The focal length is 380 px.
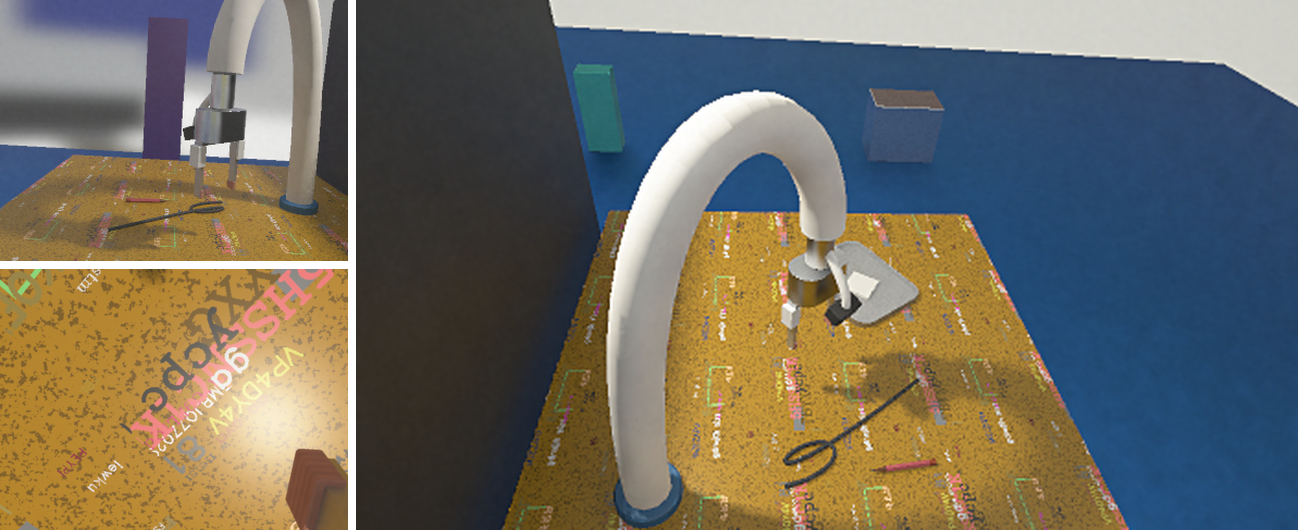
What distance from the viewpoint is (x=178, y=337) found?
18.5 centimetres

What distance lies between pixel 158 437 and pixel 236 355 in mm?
59

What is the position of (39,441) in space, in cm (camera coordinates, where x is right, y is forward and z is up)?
(-7.2, 20.1, -2.2)

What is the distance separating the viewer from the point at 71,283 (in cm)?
17.4

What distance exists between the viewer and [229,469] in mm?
213

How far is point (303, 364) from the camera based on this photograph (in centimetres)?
19.3

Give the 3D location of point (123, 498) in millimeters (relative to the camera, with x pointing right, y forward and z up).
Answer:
(-29, 216, -56)

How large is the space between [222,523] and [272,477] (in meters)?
0.040

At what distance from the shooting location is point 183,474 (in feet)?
0.697

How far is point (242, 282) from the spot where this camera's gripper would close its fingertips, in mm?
114

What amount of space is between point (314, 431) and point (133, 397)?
0.098 metres

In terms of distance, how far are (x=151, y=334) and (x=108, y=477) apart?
0.273ft

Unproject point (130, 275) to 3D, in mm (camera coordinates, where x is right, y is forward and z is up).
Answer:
(-20, 174, 57)

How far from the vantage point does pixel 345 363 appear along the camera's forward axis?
194mm

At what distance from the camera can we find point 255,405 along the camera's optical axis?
20.0 centimetres

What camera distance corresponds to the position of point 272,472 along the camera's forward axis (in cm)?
21.5

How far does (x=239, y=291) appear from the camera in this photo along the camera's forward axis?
179 millimetres

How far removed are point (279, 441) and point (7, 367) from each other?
146 millimetres

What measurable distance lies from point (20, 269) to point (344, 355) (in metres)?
0.159
